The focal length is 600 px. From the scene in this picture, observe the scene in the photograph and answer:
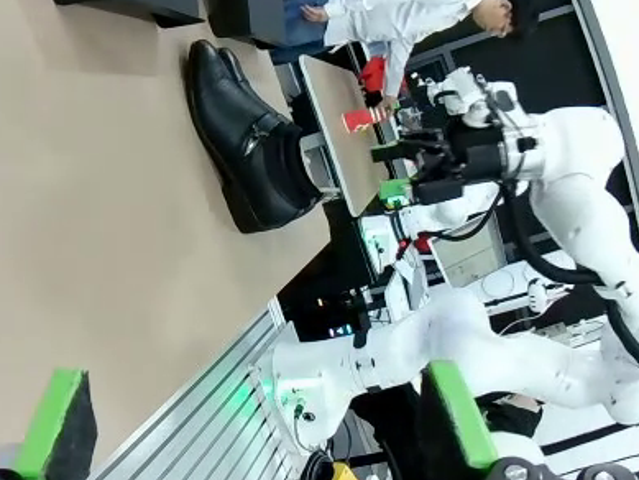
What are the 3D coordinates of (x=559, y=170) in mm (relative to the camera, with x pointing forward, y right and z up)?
(745, 320, 89)

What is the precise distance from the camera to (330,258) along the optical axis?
2144 millimetres

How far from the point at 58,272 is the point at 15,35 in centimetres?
20.6

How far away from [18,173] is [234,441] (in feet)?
1.99

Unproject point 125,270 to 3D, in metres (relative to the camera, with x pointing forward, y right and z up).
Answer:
(0.512, -0.172, -0.028)

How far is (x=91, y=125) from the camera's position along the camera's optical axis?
0.52m

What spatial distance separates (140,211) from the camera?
1.851ft

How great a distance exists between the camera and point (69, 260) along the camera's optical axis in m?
0.44

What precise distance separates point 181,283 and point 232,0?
50.9 cm

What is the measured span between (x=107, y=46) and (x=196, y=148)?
185 mm

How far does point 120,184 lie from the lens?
1.767ft

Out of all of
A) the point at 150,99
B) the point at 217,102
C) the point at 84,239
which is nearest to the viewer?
the point at 84,239

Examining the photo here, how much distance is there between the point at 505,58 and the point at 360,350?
3764 mm

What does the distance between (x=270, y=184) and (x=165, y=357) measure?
29.0cm

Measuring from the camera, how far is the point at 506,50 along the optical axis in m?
4.18

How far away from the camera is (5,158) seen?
1.299 ft

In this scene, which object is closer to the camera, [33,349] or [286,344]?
[33,349]

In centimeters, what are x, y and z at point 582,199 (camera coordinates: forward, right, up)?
(74.7, 35.4, 5.1)

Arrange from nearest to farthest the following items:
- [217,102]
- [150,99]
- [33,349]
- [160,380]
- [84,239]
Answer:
[33,349] → [84,239] → [160,380] → [150,99] → [217,102]

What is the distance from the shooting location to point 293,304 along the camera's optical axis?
7.340 ft

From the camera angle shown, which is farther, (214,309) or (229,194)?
(229,194)

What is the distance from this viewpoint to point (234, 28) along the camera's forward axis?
897 millimetres

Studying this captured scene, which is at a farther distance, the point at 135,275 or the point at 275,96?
the point at 275,96
